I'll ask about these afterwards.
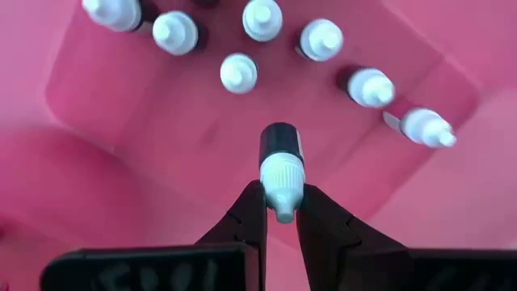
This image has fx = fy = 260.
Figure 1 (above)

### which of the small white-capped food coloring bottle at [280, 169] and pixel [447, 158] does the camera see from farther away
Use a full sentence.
Of the small white-capped food coloring bottle at [280, 169] and pixel [447, 158], the camera is farther from pixel [447, 158].

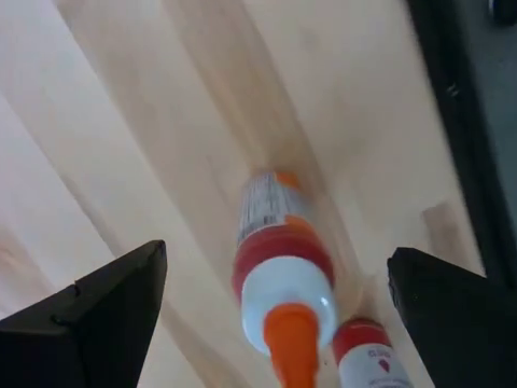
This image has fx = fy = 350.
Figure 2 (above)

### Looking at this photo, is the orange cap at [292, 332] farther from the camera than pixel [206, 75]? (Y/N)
N

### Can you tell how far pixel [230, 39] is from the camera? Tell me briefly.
In camera coordinates, pixel [230, 39] has a depth of 16 centimeters.

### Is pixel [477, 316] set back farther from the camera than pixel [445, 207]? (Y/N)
N

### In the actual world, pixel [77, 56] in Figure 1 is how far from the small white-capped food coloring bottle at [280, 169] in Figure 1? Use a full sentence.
A string stretched from pixel [77, 56] in Figure 1 to the small white-capped food coloring bottle at [280, 169] in Figure 1 would measure 14 centimeters.

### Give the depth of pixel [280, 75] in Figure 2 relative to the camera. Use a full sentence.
The range from the camera to pixel [280, 75] in Figure 2 is 17 centimeters.

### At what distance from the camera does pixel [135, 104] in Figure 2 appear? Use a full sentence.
Judging by eye, pixel [135, 104] in Figure 2 is 17 centimeters from the camera.

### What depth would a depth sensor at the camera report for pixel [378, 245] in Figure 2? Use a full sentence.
Measured from the camera, pixel [378, 245] in Figure 2 is 20 centimeters away.

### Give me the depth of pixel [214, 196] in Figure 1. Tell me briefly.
The scene depth at pixel [214, 196] in Figure 1 is 19 centimeters.

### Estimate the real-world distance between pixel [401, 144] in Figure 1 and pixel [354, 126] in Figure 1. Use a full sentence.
The real-world distance between pixel [401, 144] in Figure 1 and pixel [354, 126] in Figure 1 is approximately 4 centimeters.

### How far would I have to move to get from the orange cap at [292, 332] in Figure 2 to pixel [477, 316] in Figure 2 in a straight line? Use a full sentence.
The distance from the orange cap at [292, 332] in Figure 2 to pixel [477, 316] in Figure 2 is 4 centimeters.

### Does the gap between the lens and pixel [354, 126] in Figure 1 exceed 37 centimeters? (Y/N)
N

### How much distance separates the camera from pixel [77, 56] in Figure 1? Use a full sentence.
The photo places pixel [77, 56] in Figure 1 at a depth of 15 centimeters.

